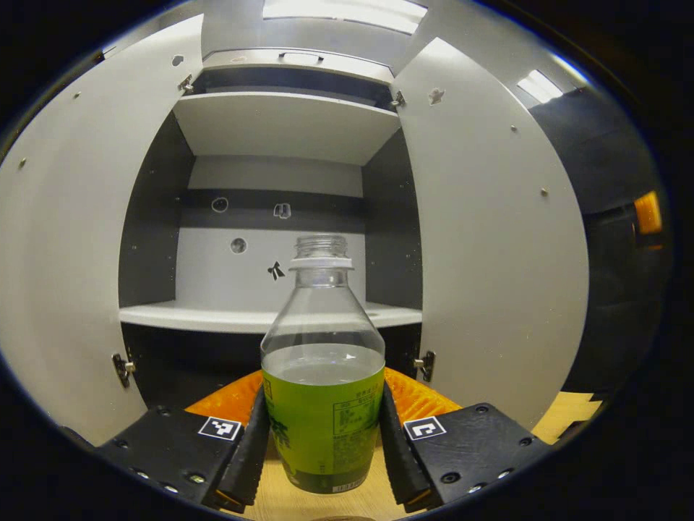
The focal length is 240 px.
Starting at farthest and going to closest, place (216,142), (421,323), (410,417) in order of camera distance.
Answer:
(216,142)
(421,323)
(410,417)

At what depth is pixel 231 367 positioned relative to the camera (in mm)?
453

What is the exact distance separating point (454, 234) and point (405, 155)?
0.223m

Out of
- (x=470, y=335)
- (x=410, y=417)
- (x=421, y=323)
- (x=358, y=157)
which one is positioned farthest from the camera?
(x=358, y=157)

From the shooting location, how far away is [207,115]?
1.043 ft

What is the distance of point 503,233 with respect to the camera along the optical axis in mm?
215

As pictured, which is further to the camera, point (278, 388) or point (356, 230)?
point (356, 230)

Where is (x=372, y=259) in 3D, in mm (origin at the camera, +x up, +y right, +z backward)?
(3, 62, -561)

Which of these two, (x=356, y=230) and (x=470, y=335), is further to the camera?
(x=356, y=230)

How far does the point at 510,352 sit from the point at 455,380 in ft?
0.344

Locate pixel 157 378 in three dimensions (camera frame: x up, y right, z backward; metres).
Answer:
(-0.236, -0.326, -0.252)

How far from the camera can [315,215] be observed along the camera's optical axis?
565 millimetres

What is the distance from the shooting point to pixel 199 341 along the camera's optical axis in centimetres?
43.1

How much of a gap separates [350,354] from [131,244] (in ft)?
1.157

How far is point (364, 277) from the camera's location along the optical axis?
60.2 cm

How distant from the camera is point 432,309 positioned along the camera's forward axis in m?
0.328

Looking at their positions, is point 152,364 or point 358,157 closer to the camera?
point 152,364

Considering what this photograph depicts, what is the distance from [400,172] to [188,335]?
613mm

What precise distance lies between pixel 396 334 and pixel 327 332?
360mm

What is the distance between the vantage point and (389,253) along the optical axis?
18.87 inches

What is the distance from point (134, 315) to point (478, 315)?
428mm

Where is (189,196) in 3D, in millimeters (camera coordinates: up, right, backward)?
(180, -377, -454)

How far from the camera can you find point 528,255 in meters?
0.183
